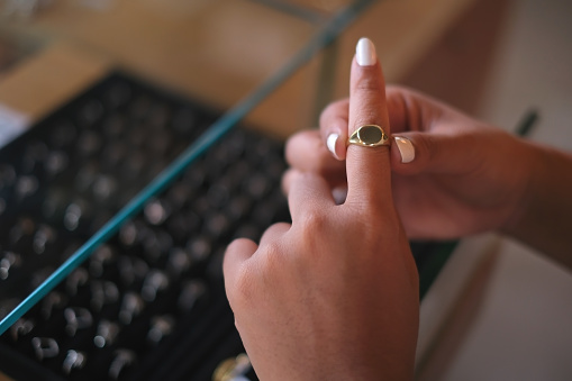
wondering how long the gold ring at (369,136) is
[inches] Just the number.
0.7

